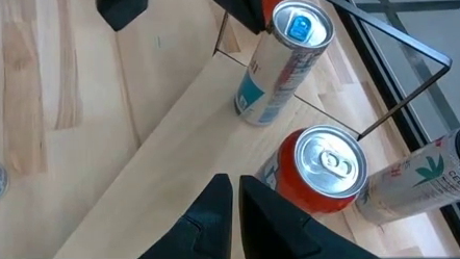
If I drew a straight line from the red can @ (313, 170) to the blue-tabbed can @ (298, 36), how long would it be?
10.7 centimeters
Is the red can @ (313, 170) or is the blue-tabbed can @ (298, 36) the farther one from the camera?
The blue-tabbed can
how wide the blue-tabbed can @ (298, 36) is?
4.9 centimeters
